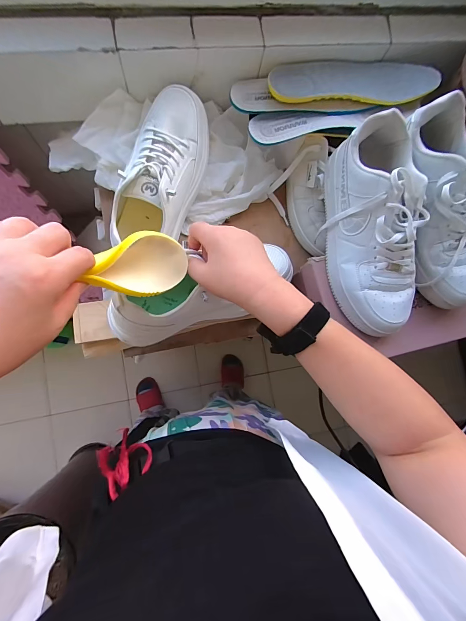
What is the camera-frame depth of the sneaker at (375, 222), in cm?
39.2
